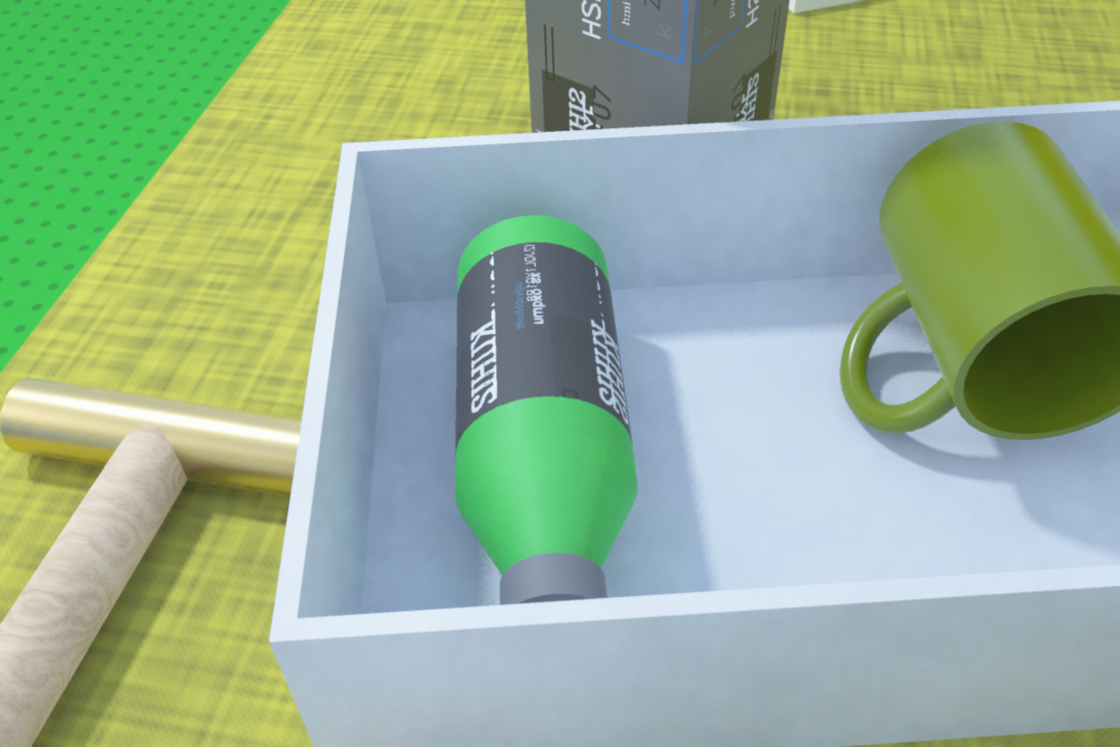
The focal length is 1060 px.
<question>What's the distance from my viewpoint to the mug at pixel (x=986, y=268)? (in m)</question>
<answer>0.318 m</answer>
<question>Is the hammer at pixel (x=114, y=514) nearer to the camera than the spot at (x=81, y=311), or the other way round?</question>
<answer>the hammer at pixel (x=114, y=514)</answer>
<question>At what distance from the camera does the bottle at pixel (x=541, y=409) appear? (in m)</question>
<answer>0.308 m</answer>
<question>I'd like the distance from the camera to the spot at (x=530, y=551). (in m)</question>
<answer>0.293 m</answer>
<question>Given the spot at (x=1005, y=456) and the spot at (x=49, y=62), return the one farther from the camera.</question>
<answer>the spot at (x=49, y=62)</answer>
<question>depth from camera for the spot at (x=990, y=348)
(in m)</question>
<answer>0.370 m</answer>
